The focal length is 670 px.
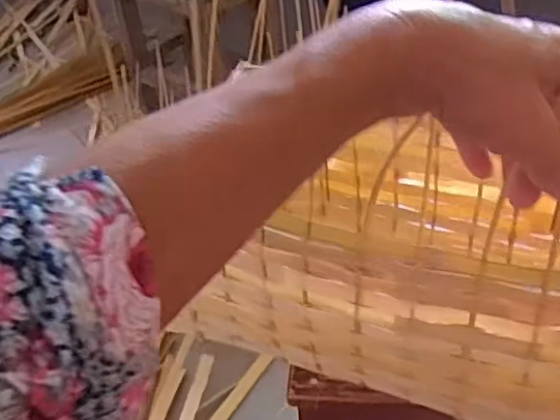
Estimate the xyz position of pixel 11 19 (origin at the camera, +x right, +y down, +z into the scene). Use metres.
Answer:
(-0.827, -0.593, 2.129)

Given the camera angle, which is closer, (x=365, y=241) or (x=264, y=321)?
(x=365, y=241)

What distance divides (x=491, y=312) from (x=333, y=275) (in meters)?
0.114

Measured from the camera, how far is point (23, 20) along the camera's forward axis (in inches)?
83.11

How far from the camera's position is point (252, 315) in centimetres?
56.7

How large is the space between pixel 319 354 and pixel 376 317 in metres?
0.097

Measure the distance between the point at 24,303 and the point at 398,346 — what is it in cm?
37.8

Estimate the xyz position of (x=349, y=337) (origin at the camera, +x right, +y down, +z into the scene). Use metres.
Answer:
(0.056, 0.102, 0.532)

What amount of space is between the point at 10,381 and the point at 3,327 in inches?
0.54

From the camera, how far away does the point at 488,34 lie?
9.97 inches

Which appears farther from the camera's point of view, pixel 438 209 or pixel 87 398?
pixel 438 209

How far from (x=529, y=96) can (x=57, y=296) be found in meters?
0.197

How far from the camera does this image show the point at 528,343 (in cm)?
46.0

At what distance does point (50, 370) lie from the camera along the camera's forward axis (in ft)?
0.585

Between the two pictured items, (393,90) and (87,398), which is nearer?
(87,398)

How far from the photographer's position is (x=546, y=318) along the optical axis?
0.436 meters

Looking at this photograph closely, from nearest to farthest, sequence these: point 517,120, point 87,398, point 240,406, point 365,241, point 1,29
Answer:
point 87,398 → point 517,120 → point 365,241 → point 240,406 → point 1,29

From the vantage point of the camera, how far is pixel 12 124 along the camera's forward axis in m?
1.718

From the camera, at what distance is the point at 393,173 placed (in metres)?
0.675

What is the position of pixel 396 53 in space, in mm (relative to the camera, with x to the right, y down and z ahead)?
(43, -58, 243)

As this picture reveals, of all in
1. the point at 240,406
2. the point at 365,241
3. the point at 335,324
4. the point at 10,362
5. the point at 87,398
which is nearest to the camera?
the point at 10,362

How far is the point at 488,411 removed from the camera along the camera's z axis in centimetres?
53.9

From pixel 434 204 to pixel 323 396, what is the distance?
223 millimetres
